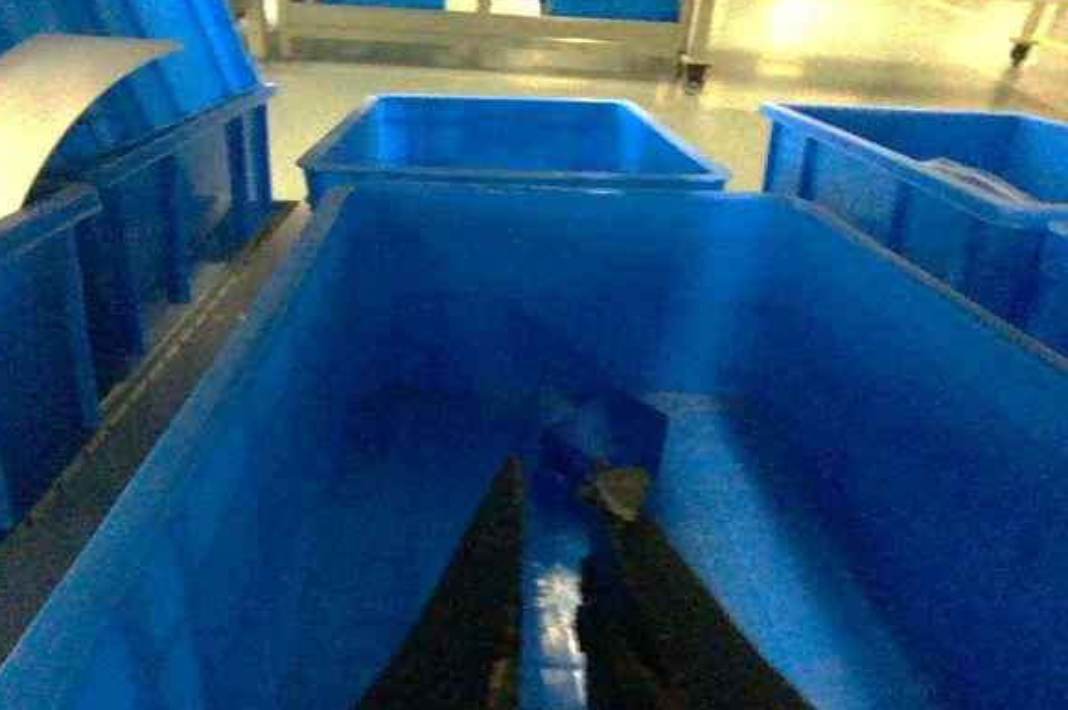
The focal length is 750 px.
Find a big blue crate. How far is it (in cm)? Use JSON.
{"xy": [472, 140], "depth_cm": 94.0}
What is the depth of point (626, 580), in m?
0.075
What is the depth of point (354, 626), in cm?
35.3
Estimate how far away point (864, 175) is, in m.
0.696
